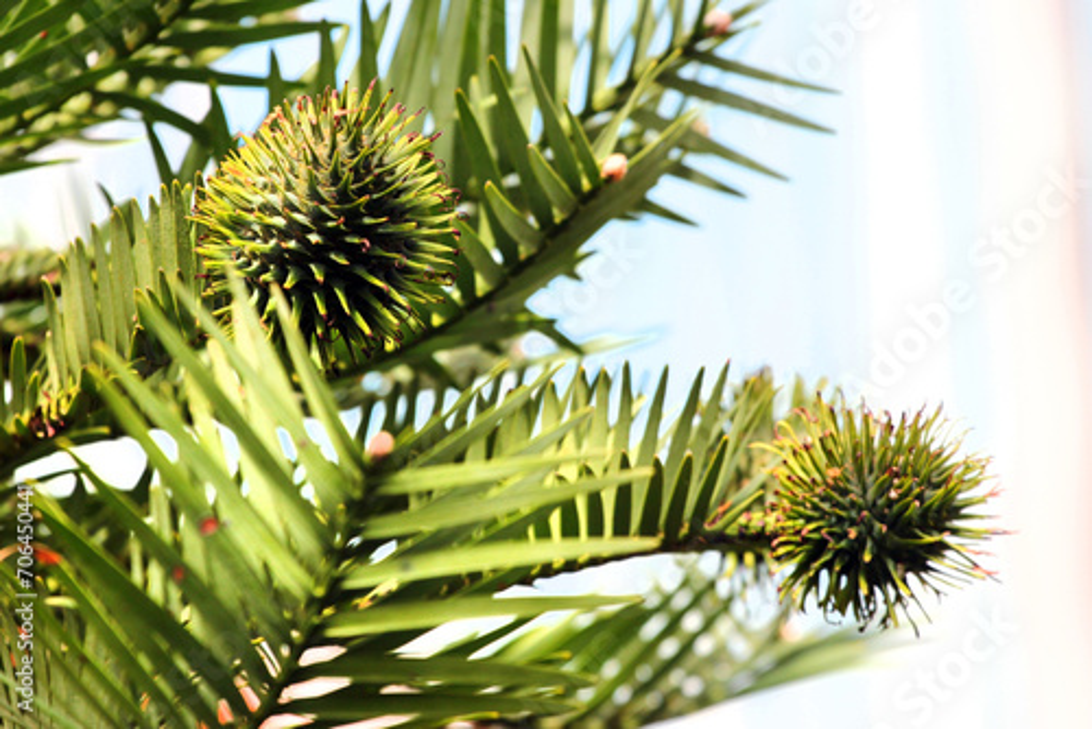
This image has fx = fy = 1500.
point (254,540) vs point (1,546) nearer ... point (254,540)
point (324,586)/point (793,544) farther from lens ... point (793,544)
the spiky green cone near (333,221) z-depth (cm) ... 45.8
